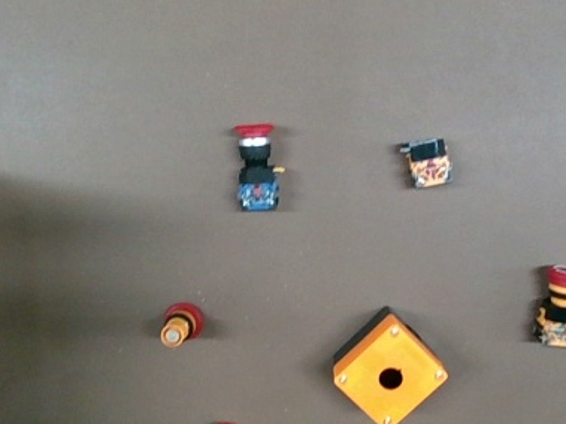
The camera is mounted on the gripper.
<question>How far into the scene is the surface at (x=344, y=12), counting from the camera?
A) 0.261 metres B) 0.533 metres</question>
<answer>B)</answer>
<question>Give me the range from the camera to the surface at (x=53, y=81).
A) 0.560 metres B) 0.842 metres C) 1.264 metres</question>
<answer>A)</answer>
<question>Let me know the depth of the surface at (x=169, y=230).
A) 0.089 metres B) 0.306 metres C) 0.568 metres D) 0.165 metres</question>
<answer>C)</answer>
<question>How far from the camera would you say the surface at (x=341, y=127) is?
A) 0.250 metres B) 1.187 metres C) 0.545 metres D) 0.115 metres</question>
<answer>C)</answer>
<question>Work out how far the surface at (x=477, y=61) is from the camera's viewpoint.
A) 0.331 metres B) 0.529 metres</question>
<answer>B)</answer>
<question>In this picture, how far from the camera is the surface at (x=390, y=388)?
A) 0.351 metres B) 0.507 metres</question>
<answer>B)</answer>
